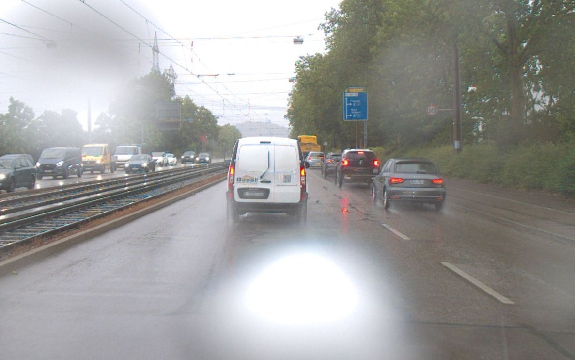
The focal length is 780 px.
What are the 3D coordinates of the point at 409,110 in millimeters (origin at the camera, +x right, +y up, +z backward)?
(9191, 4971, -59330)

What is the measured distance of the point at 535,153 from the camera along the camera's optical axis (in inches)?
1190

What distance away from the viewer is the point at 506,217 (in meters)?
19.8

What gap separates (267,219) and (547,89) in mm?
26975

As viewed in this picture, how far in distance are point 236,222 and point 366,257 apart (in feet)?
15.5

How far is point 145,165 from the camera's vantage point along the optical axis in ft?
205

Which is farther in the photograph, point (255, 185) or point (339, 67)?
point (339, 67)

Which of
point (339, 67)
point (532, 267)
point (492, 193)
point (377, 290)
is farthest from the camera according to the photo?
point (339, 67)

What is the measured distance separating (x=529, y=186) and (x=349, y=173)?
7381 millimetres

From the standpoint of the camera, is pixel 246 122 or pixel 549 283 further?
pixel 246 122

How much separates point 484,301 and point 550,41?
2530 centimetres

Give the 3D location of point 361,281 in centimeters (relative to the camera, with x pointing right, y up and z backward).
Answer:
(89, -116, -954)

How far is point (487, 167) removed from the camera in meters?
34.9

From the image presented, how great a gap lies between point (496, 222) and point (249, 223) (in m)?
6.53

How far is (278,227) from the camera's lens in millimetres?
15889

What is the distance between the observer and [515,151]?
3330 centimetres

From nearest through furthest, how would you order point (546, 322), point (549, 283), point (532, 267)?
1. point (546, 322)
2. point (549, 283)
3. point (532, 267)

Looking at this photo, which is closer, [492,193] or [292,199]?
[292,199]

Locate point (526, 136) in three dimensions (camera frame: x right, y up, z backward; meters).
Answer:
(10.80, 1.89, -35.90)

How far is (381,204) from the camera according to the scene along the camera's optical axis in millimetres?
23164

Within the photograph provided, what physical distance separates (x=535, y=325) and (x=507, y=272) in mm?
3293

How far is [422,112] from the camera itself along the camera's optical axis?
51.3 m

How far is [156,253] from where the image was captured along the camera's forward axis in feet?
38.2
